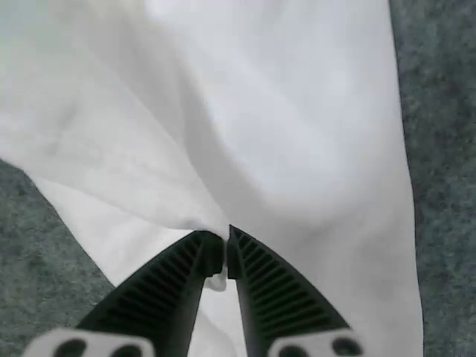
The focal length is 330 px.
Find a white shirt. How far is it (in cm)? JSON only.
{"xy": [298, 134], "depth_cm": 12.9}
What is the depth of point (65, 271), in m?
0.155
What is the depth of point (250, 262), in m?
0.110
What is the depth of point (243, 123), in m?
0.126
